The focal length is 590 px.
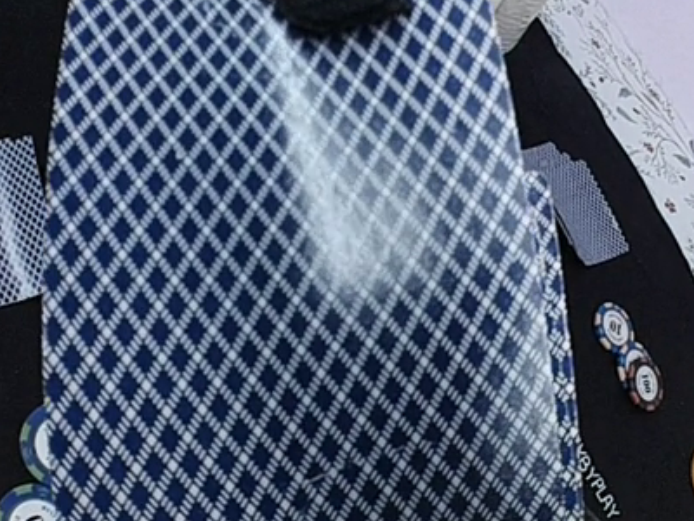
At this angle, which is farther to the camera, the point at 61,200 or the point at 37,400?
the point at 37,400

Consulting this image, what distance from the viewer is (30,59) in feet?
0.982

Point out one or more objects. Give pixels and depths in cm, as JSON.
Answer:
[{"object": "top card", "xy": [297, 249], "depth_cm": 7.0}]

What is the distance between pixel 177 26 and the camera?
71 mm

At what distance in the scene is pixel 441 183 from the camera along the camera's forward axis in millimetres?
71

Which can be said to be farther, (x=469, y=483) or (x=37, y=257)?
(x=37, y=257)

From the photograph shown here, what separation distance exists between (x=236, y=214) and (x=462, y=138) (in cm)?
2.9

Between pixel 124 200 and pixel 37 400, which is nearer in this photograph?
pixel 124 200

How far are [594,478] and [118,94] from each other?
359 millimetres

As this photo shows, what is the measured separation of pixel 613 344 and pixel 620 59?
0.382 m

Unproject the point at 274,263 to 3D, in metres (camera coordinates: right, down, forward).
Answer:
(-0.008, 0.000, 0.069)

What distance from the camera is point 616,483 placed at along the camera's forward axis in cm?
33.9

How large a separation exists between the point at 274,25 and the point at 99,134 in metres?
0.027

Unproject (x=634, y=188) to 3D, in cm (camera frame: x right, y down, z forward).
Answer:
(25.7, -6.3, 48.4)

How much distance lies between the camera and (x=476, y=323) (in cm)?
7.0

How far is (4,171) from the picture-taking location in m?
0.263

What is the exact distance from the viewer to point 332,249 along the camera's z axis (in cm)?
7.0

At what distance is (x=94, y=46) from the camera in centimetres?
6.8
